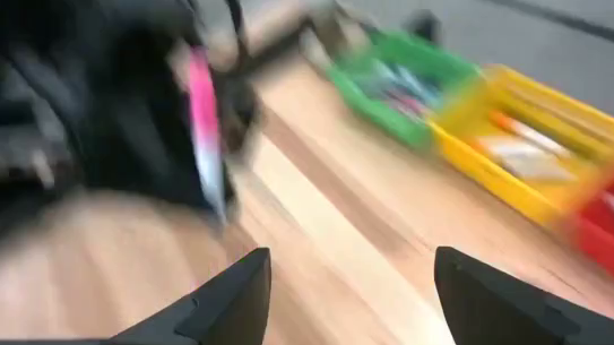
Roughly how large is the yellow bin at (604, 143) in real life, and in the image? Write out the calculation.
Physical size ~ 15.8 cm
Edge pixels: (462, 92), (601, 186)
Size in the image = sqrt((601 - 462)**2 + (186 - 92)**2) = 168 px
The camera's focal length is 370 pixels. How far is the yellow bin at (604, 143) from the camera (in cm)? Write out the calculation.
Distance from the camera = focal length * physical size / size in the image = 370 * 15.8 / 168 = 34.8 cm
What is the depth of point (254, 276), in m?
0.086
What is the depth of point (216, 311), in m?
0.067
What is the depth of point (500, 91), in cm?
41.1
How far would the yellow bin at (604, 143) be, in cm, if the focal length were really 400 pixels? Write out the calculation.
Distance from the camera = focal length * physical size / size in the image = 400 * 15.8 / 168 = 37.6 cm
